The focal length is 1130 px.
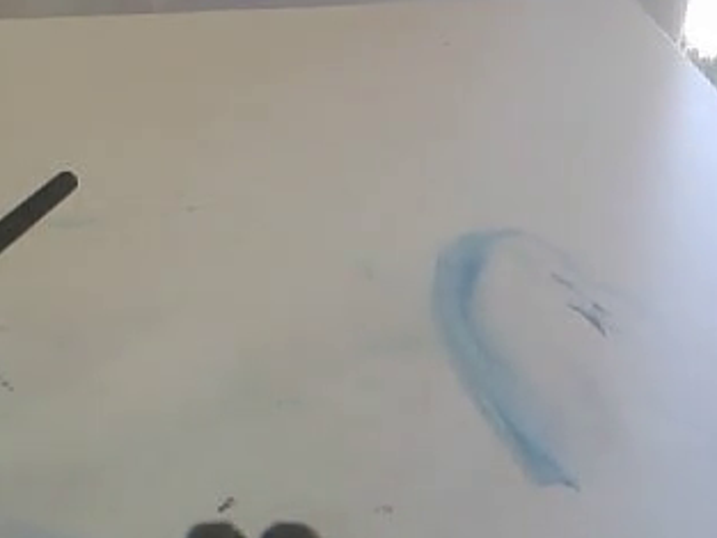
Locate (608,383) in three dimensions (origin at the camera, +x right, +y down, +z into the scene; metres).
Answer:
(0.086, 0.040, 0.404)

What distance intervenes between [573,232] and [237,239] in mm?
141

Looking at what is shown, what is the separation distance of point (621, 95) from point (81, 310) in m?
0.316

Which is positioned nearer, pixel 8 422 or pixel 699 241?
pixel 8 422

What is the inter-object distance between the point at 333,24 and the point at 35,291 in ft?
1.026

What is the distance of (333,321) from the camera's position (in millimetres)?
429

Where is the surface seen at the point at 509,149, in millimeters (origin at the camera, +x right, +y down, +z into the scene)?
(71, -56, 551)

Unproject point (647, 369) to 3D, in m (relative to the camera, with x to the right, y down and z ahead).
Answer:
(0.101, 0.036, 0.412)

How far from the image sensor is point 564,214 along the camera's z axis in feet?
1.643

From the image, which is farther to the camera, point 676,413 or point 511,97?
point 511,97

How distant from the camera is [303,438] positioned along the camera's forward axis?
373 mm

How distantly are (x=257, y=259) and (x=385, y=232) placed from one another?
58 millimetres

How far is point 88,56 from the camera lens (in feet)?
2.100

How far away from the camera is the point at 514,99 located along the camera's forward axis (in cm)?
59.8

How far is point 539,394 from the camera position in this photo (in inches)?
15.65

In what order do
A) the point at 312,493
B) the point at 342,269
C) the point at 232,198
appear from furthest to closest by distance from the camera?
1. the point at 232,198
2. the point at 342,269
3. the point at 312,493

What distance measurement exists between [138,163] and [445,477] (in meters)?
0.246

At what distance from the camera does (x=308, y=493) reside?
1.155 ft

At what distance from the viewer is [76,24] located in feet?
2.244

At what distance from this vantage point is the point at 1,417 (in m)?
0.375

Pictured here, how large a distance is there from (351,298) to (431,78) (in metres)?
0.213

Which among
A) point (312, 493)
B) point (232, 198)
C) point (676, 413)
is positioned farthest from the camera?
point (232, 198)

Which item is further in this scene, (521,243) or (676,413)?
(521,243)
